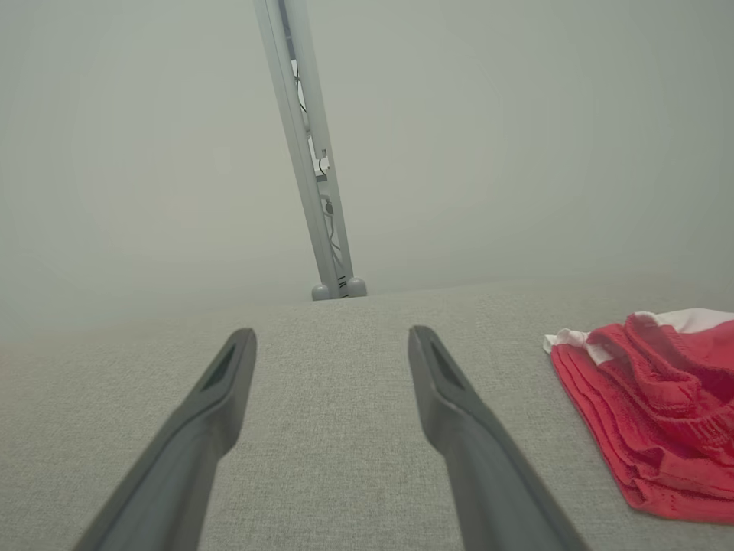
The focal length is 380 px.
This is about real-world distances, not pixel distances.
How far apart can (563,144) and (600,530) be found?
0.64 m

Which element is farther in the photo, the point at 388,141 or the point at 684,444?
the point at 388,141

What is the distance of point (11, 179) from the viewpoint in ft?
2.32

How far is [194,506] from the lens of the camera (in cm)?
6.0

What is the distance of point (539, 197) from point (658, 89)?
226 mm

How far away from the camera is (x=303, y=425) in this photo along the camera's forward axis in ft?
0.91

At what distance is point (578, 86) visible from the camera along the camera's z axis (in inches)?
25.36

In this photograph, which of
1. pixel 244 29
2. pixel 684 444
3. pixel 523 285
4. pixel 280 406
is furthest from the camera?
pixel 244 29

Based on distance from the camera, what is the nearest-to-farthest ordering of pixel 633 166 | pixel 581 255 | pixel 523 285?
pixel 523 285, pixel 633 166, pixel 581 255

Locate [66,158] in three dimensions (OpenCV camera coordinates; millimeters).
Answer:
(-587, -230, 691)

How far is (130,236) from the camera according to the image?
76.3 centimetres

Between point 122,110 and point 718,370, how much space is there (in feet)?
2.79

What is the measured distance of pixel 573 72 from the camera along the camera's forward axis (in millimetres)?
636

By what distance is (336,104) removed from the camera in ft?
2.18

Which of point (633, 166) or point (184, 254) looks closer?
point (633, 166)

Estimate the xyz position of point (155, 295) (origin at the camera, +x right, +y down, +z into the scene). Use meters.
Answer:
(-0.487, 0.044, 0.825)

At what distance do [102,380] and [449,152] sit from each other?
2.048 ft

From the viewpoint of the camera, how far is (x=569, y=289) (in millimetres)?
431

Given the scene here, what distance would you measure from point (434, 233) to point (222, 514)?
629 mm

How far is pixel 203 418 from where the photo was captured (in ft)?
0.23

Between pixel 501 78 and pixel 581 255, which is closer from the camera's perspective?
pixel 501 78

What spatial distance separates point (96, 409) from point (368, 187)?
0.56 meters

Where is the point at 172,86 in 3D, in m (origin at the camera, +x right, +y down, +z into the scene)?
(-0.336, -0.326, 0.643)
